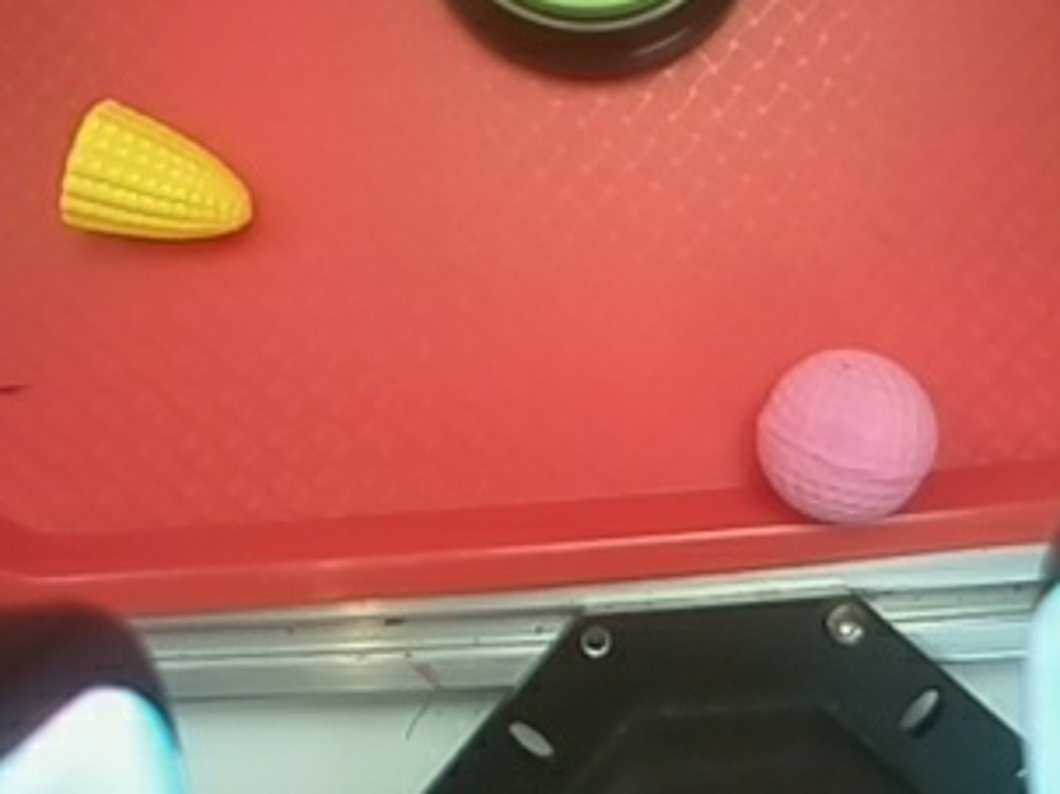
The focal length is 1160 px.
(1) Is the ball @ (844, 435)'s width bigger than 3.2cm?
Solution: Yes.
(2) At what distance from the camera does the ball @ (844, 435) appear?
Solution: About 28.4cm.
